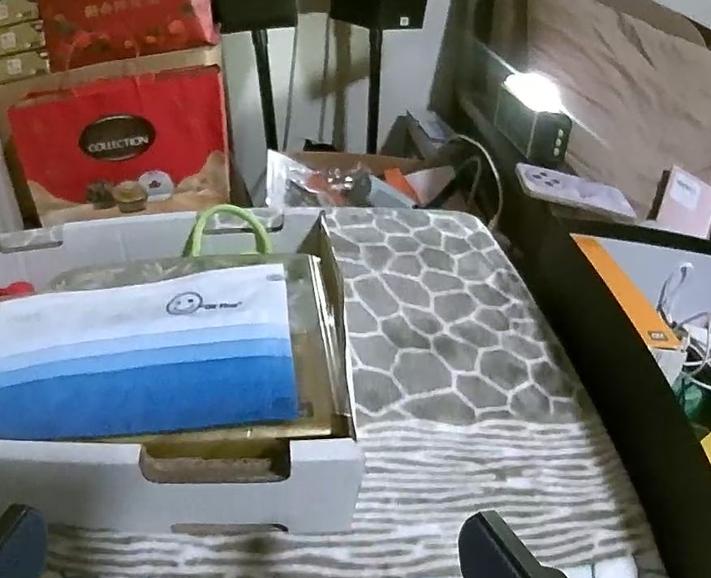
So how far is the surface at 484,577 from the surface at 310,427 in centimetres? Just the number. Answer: 9.8
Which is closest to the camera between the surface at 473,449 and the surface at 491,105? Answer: surface at 473,449
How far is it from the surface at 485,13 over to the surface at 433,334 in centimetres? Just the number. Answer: 98.8
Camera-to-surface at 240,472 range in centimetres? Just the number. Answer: 16.4
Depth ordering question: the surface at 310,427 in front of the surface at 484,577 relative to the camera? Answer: nope
